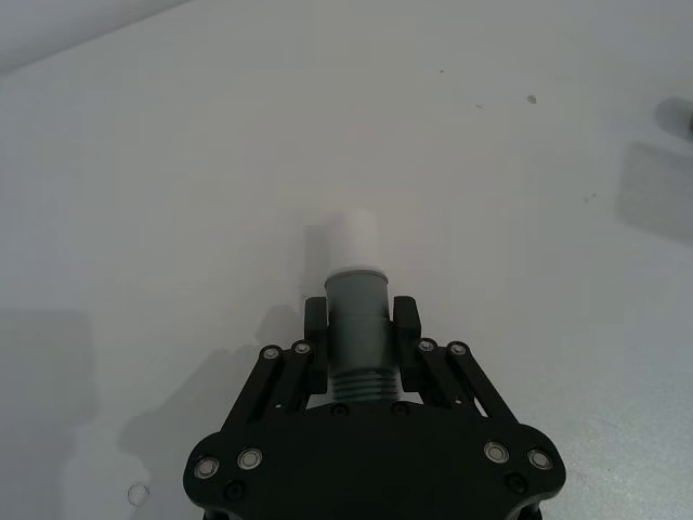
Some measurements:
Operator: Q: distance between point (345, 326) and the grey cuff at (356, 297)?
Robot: roughly 1.2 cm
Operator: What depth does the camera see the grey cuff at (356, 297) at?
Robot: roughly 16.0 cm
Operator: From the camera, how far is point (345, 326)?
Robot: roughly 15.6 cm
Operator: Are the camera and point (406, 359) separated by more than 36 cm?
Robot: no
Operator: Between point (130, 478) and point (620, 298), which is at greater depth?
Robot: point (620, 298)
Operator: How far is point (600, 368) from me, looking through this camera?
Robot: roughly 17.5 cm
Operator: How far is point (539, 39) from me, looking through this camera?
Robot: roughly 24.7 cm
